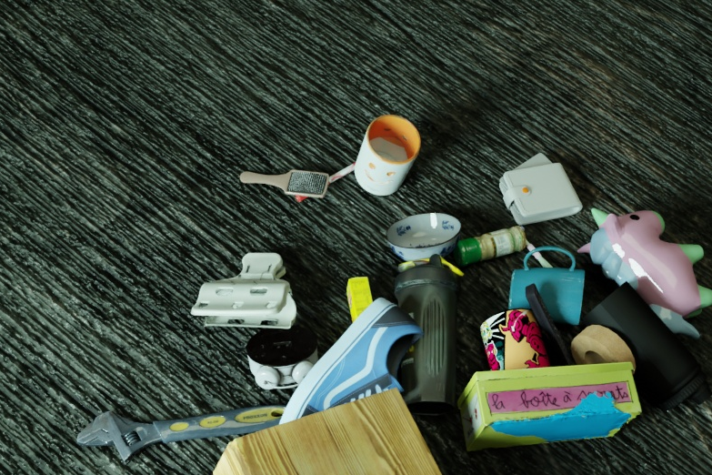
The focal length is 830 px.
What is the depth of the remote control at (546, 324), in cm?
118.4
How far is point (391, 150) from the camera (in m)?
1.23
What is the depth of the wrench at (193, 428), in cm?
108.5
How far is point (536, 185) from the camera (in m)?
1.32
